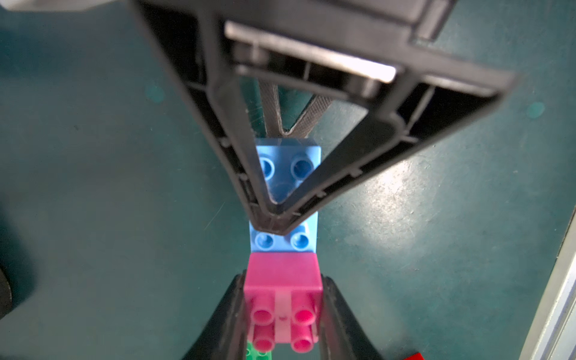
Q1. What is the full left/right, up/down, forward/back move of the jaws toward the small pink brick at (x=282, y=269)?
A1. Left 0.2 cm, up 1.6 cm, back 0.3 cm

Q2. how far forward must the claw go to be level with the long light blue brick at (x=282, y=169)
A2. 1.8 cm

Q3. How much do I need to move up or down, in my own frame, to center the gripper on the long light blue brick at (x=282, y=169)?
[A] down 5.0 cm [B] up 5.0 cm
A3. [B] up 5.0 cm

